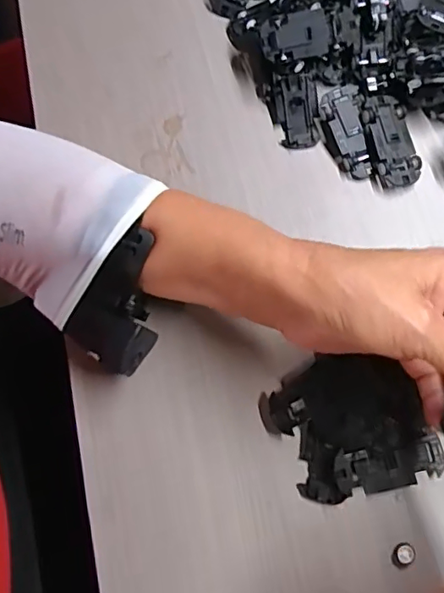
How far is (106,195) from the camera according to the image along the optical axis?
0.30 meters

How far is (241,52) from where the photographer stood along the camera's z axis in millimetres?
400

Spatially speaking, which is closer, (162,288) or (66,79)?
(162,288)

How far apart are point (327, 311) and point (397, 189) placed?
156 mm

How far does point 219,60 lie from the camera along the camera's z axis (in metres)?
0.40

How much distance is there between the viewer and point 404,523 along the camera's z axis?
32.7 centimetres

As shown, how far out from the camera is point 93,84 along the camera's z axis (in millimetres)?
413

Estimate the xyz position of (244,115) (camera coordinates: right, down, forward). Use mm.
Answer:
(17, -133, 391)

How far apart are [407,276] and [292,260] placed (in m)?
0.06

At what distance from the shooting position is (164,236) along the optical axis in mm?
291

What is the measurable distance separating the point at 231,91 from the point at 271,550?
0.31 m

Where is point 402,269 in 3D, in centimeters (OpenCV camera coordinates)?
(8.7, -1.4, 26.2)

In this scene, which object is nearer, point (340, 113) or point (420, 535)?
point (420, 535)

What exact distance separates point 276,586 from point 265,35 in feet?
1.12

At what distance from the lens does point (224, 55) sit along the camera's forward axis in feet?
1.33

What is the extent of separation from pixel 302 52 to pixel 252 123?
2.35 inches

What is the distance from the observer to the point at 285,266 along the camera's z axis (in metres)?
0.27

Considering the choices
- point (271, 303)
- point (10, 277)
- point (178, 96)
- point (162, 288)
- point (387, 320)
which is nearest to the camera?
point (387, 320)

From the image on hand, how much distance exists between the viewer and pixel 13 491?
482mm

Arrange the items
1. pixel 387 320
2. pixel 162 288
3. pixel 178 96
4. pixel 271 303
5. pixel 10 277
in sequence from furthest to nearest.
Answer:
pixel 178 96
pixel 10 277
pixel 162 288
pixel 271 303
pixel 387 320

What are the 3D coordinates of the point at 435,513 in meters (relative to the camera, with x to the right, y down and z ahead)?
(0.123, 0.123, 0.325)

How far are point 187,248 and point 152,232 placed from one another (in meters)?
0.02

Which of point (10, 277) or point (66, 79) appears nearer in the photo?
point (10, 277)
